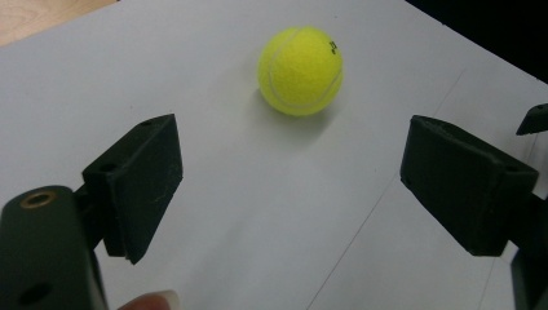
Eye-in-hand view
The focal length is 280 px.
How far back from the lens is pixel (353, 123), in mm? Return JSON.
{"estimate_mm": 247}
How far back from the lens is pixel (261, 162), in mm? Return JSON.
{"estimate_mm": 210}
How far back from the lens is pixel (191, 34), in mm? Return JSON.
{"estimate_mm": 265}
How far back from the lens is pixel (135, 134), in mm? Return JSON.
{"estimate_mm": 84}
